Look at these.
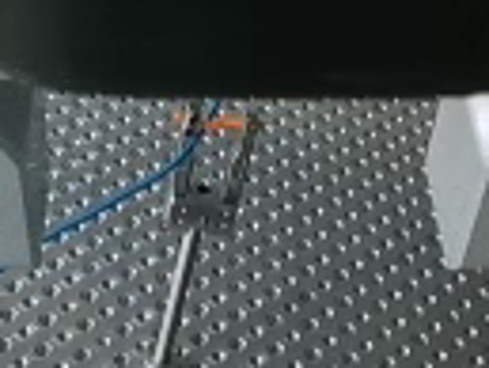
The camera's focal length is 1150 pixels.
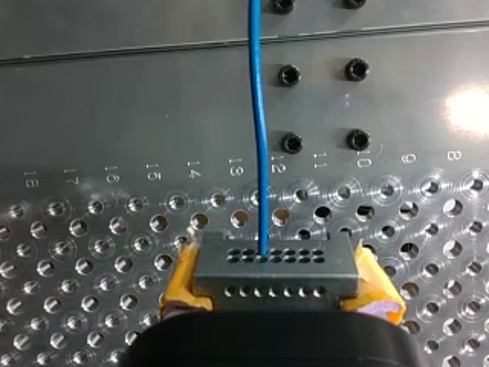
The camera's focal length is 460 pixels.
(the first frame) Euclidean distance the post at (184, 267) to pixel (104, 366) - 8.0 cm
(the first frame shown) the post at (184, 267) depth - 53.0 cm
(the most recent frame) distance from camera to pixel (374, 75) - 20.4 cm
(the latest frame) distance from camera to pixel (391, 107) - 20.6 cm
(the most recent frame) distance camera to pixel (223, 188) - 22.1 cm
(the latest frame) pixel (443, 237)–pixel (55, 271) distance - 19.2 cm
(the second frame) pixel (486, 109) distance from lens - 20.1 cm
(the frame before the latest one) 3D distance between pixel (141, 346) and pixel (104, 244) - 7.3 cm
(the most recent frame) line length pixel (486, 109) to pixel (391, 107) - 4.2 cm
